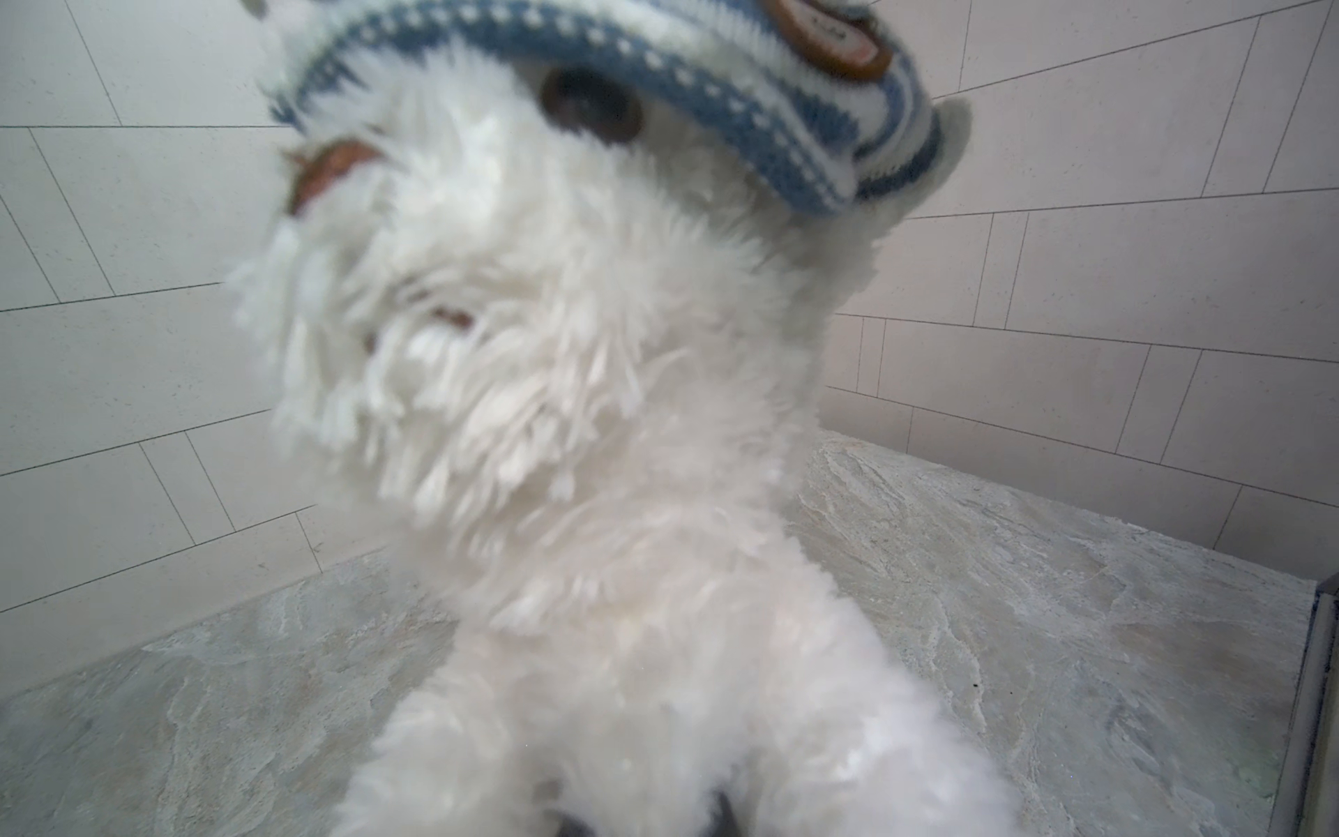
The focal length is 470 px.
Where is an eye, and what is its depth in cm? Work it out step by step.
Pixel: (588, 102)
Opposite edges: (542, 87), (642, 121)
Apparent size = √((642 − 542)² + (121 − 87)²) = 106 px
True size ≈ 1.4 cm
Distance from the camera = focal length × true size ÷ apparent size = 470 × 1.4 ÷ 106 = 6.2 cm
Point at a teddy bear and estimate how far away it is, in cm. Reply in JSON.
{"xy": [597, 196], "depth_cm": 5.9}
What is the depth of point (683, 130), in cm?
6.6
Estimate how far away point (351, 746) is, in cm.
37.6
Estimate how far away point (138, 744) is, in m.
0.40
